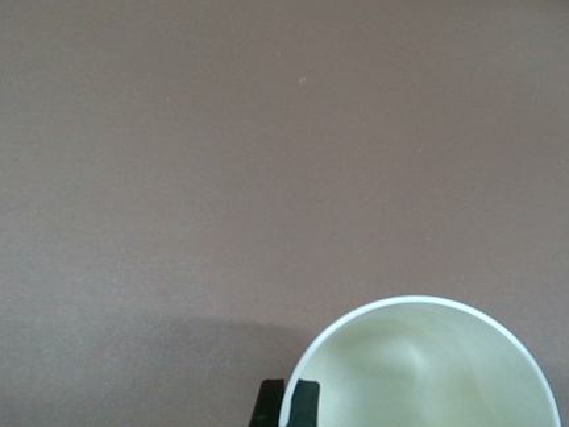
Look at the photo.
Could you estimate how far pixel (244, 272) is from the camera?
Approx. 27.1 centimetres
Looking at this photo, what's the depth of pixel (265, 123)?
Approx. 29.5 centimetres
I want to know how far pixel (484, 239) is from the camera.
Approx. 28.0 centimetres
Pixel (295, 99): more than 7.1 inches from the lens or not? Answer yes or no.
Yes
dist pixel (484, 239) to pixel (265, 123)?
Approx. 14.0 centimetres
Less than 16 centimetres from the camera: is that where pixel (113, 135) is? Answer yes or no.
No
